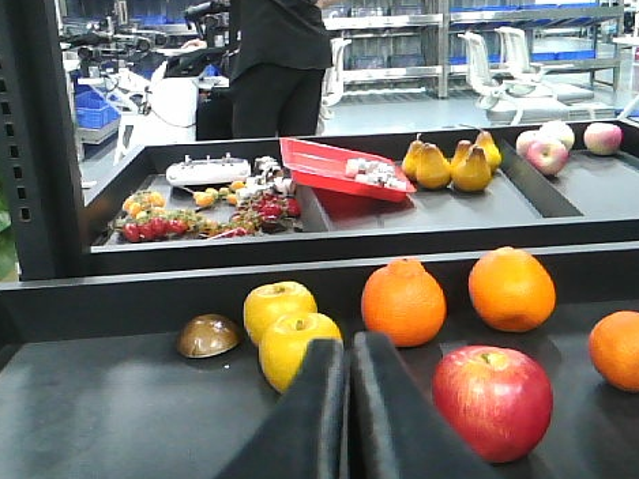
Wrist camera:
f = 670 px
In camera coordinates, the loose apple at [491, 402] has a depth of 0.525m.
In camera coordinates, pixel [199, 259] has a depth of 0.893m.
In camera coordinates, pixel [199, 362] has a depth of 0.732m.
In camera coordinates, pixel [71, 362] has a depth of 0.743m.
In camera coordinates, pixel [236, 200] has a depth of 1.266m.
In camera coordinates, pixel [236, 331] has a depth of 0.771m.
